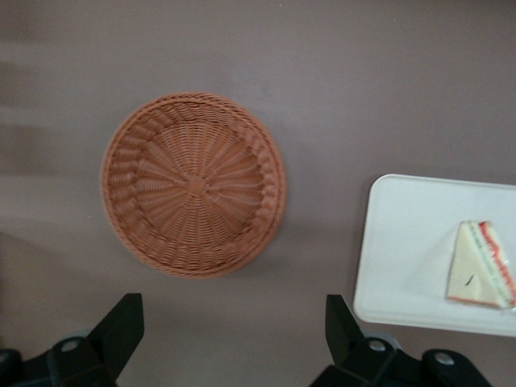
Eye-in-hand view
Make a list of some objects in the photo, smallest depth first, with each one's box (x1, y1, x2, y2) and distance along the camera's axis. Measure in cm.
- brown wicker basket: [102, 93, 286, 278], 53.1 cm
- white tray: [354, 174, 516, 337], 53.9 cm

